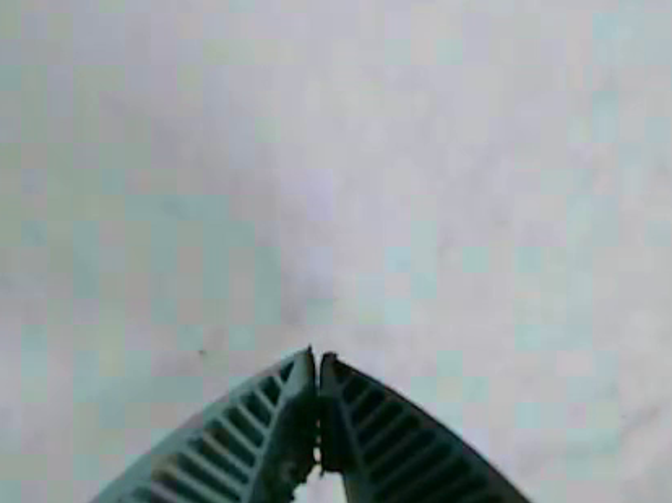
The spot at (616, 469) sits 0.137 m from the camera.
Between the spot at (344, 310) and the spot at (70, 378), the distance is 0.053 m.
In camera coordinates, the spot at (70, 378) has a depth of 0.140 m.
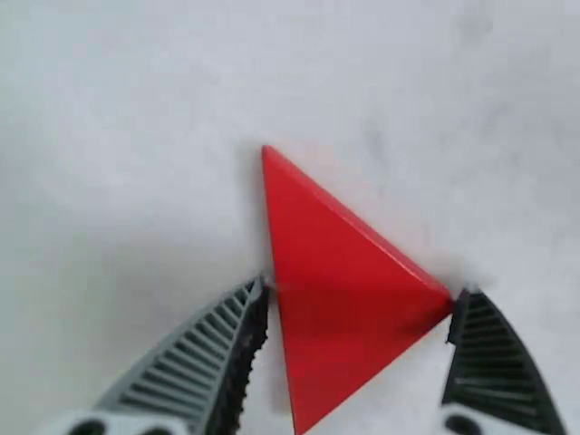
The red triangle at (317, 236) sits 0.114 m from the camera.
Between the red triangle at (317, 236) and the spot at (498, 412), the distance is 0.058 m.
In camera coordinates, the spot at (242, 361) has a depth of 0.100 m.
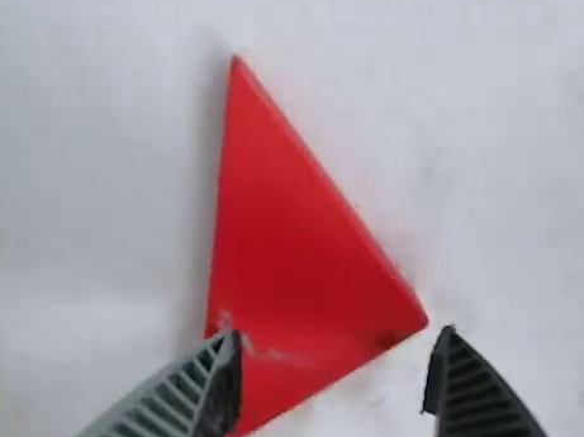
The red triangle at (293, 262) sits 0.125 m from the camera.
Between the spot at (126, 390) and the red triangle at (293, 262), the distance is 0.065 m.
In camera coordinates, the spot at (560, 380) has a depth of 0.155 m.
